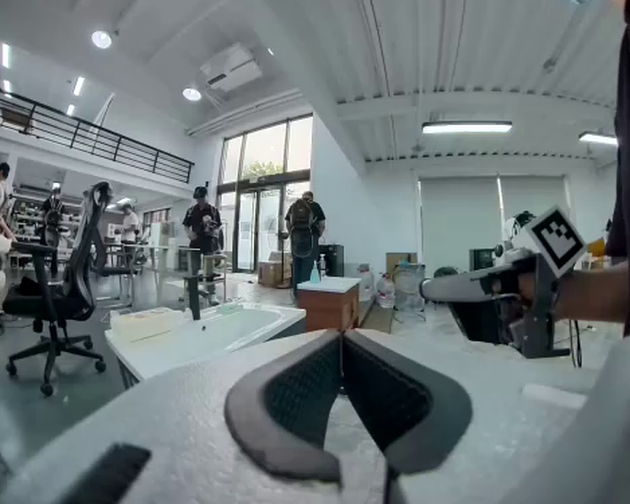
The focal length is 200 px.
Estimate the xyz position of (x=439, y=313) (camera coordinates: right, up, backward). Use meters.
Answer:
(2.001, -1.060, -2.901)

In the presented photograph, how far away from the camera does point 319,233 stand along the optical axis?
2.902 m

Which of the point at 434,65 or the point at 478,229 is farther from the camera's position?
the point at 478,229

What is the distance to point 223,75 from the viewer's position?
3.543m

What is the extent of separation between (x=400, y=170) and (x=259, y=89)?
462.0cm

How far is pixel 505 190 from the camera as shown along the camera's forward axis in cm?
304.4

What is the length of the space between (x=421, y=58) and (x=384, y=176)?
9.207 feet

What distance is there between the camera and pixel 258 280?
14.607 feet

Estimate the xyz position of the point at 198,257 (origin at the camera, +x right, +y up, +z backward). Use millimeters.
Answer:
(-1417, -86, -2338)

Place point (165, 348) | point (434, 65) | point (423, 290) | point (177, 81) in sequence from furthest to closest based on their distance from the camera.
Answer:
point (177, 81), point (434, 65), point (165, 348), point (423, 290)

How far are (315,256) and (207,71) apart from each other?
17.821 feet

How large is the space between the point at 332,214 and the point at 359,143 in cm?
163.7

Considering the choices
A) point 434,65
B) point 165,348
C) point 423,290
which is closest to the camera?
point 423,290

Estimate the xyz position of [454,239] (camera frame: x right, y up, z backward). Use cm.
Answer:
(276.7, 19.1, -346.8)

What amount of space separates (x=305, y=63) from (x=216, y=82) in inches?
178.69

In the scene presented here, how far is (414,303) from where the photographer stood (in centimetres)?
317.2

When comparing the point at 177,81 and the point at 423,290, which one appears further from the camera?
the point at 177,81

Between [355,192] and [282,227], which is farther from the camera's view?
[282,227]

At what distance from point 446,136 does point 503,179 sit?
1913mm

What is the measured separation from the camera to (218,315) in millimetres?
887

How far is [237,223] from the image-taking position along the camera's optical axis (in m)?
5.744

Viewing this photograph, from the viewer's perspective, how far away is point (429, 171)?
355.1 centimetres

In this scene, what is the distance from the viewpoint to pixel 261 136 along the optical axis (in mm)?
5559
